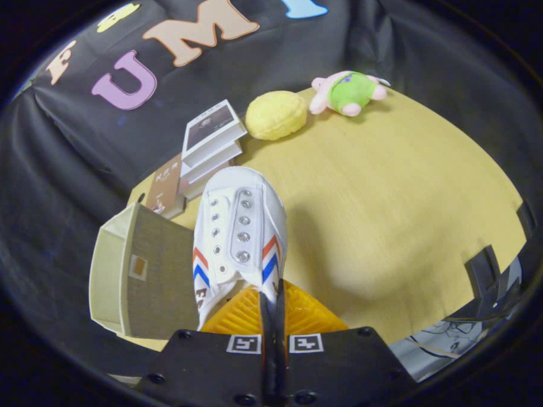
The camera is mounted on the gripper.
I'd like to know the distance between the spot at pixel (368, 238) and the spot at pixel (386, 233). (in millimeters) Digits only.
29

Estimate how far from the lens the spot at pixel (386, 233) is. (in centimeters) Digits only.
26.1

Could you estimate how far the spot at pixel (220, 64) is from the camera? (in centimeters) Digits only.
55.9

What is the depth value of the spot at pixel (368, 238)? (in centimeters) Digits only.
27.1

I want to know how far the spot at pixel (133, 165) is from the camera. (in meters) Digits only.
0.852

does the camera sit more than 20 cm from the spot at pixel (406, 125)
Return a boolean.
true

